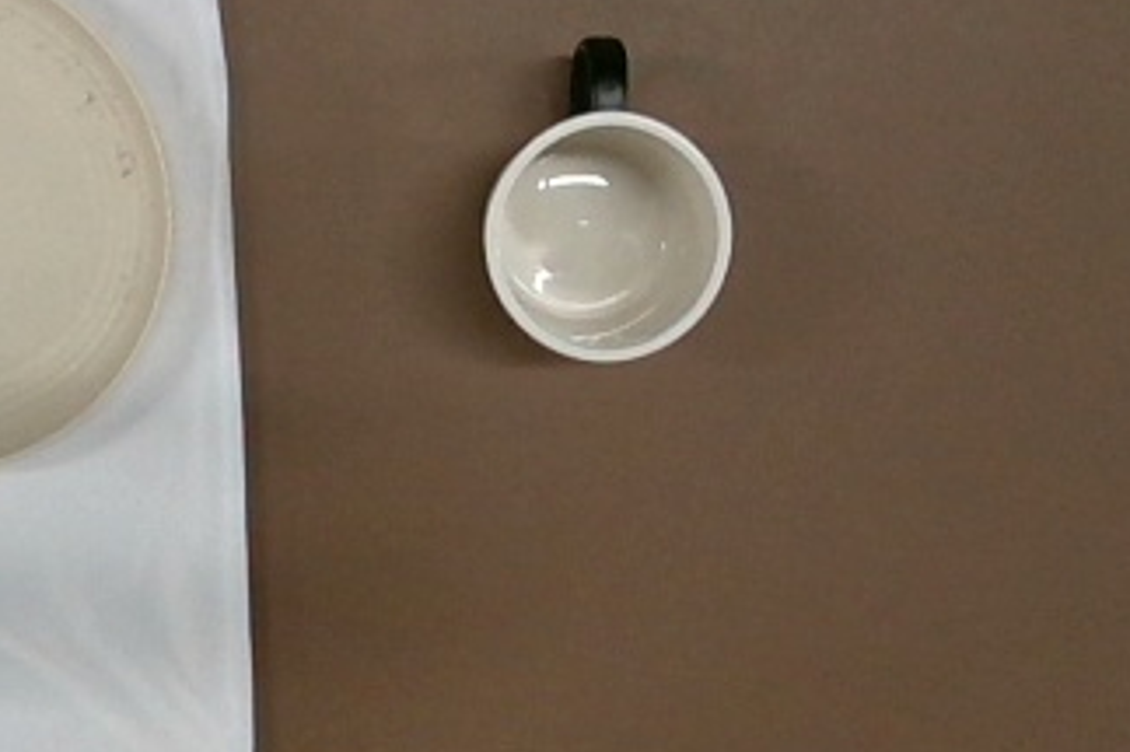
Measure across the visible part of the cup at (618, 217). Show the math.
Real size ≈ 10.5 cm
Edges: (543, 345), (670, 132)
Apparent size = sqrt((670 - 543)^2 + (345 - 132)^2) = 248 px
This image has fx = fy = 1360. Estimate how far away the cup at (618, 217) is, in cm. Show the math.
Depth = focal length * real size / apparent size = 1360 * 10.5 / 248 = 57.6 cm
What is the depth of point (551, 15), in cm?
58.8
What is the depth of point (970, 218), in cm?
59.9
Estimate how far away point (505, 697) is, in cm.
64.4
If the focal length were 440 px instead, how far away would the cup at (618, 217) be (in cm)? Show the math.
Depth = focal length * real size / apparent size = 440 * 10.5 / 248 = 18.6 cm
